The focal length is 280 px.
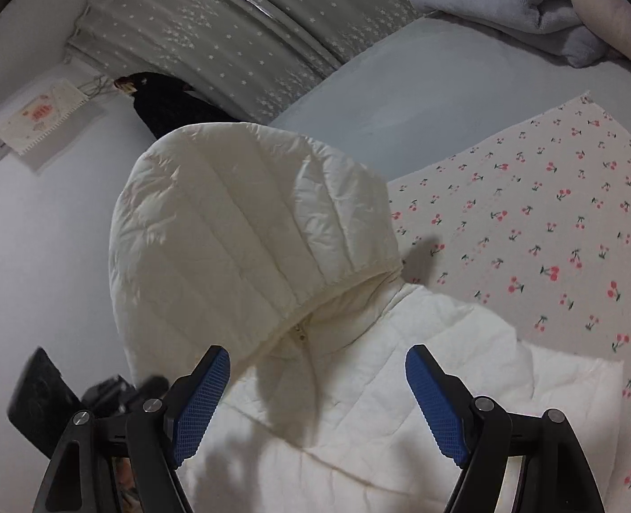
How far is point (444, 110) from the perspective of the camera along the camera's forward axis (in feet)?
1.295

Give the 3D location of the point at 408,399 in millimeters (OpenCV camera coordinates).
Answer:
(76, 114, 192)

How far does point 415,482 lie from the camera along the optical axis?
0.465 feet

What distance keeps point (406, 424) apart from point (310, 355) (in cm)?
13.4

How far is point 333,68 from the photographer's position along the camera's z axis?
172.8cm

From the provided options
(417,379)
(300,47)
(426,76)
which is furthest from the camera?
(300,47)

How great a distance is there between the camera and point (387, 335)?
0.243 meters

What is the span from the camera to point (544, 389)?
0.379 feet

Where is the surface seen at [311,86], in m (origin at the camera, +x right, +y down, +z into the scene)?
(-0.032, -1.331, 1.863)

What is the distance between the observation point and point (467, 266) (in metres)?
0.246

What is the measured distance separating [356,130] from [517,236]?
0.452 m

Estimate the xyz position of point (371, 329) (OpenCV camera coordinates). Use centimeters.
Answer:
(5.5, 7.1, 26.0)

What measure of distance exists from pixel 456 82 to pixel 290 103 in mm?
1880

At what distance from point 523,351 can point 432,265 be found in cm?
14.7

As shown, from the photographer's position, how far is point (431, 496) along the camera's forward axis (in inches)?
4.98

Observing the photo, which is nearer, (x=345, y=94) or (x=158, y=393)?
(x=158, y=393)

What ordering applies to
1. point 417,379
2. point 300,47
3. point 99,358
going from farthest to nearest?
point 300,47 → point 99,358 → point 417,379

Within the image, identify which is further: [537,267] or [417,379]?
[537,267]

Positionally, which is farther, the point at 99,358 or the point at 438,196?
the point at 99,358

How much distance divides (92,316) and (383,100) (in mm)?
1687

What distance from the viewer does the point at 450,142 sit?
350mm

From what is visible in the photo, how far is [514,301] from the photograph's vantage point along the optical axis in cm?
19.4

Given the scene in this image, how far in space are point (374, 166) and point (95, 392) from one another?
50.6 centimetres
